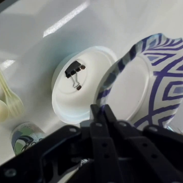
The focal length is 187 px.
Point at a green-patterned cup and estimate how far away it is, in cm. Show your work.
Location: (28, 137)
Endpoints: (11, 144), (38, 127)
Size in the image = √((38 − 11)² + (144 − 127)²) = 32 px
Actual size ≈ 5.8 cm
Distance from the camera = focal length × actual size ÷ size in the image = 187 × 5.8 ÷ 32 = 33.9 cm
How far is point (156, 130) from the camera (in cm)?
11.7
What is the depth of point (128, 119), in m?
0.218
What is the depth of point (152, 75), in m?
0.201
